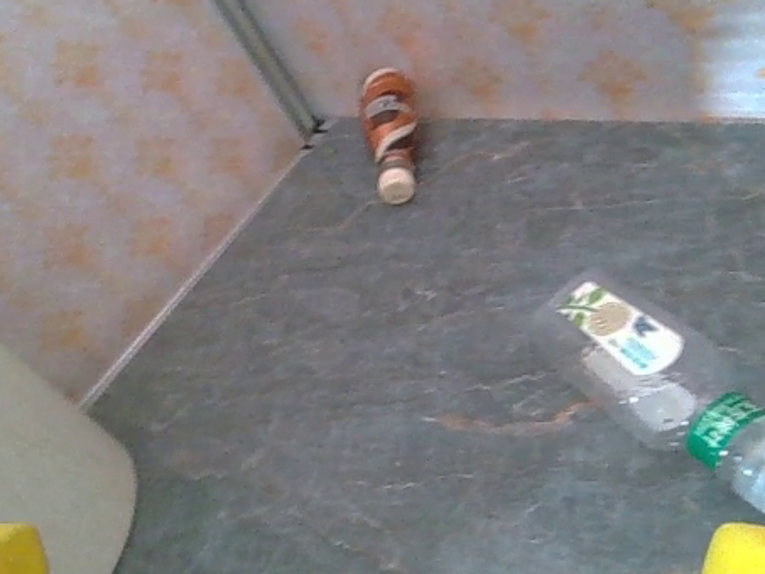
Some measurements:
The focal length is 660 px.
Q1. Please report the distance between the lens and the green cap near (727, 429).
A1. About 0.312 m.

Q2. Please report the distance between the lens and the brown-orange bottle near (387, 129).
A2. About 0.645 m.

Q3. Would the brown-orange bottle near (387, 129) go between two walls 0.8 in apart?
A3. No.

